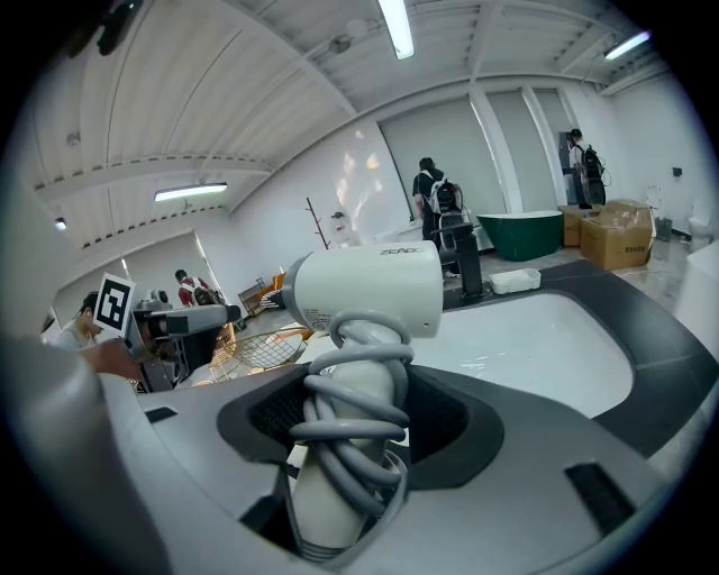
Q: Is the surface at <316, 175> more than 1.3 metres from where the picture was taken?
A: yes
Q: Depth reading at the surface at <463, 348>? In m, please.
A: 0.28 metres.
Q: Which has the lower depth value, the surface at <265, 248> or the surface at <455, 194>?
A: Closer: the surface at <455, 194>
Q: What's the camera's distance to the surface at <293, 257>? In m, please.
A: Approximately 3.61 metres.
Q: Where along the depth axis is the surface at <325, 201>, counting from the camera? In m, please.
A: Maybe 2.90 metres.
